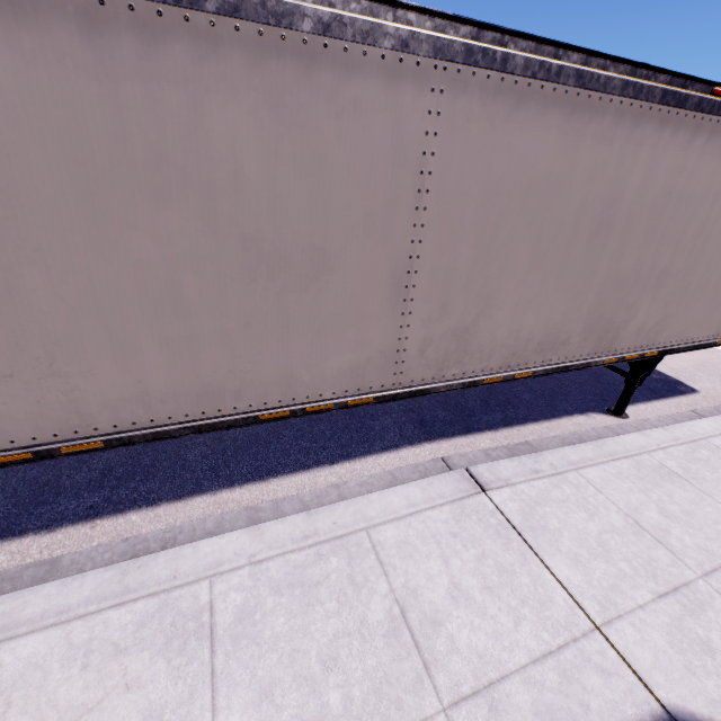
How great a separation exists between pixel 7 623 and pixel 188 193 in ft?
9.90

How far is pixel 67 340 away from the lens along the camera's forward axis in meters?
2.29

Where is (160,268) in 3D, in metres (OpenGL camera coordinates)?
(-1.27, 0.58, -2.29)

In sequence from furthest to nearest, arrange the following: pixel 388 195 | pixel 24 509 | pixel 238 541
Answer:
pixel 24 509 > pixel 238 541 > pixel 388 195

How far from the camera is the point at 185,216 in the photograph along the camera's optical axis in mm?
2203

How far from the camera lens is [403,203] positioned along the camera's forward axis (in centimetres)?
265

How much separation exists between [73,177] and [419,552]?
11.2 ft

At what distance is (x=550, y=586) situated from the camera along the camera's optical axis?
2.77 meters

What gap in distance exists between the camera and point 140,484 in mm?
3742

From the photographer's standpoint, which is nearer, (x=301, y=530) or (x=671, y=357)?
(x=301, y=530)

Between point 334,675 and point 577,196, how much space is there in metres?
4.10

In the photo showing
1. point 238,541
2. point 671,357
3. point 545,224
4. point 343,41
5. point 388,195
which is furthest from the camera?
point 671,357

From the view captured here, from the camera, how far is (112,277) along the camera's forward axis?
2.21m

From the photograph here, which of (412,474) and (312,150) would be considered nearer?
(312,150)

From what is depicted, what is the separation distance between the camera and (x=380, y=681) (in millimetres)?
2213

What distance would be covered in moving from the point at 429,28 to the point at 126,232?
2232 mm

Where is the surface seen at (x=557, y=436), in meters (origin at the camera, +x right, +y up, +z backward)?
(2.67, -1.03, -4.89)

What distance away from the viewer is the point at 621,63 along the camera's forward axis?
9.16 ft

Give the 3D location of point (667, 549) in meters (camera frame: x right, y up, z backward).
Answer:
(2.74, -1.68, -3.22)

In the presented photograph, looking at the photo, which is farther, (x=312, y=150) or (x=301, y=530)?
(x=301, y=530)

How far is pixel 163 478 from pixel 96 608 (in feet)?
4.81

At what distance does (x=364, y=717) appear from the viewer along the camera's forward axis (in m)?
2.07

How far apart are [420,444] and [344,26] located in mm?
3920
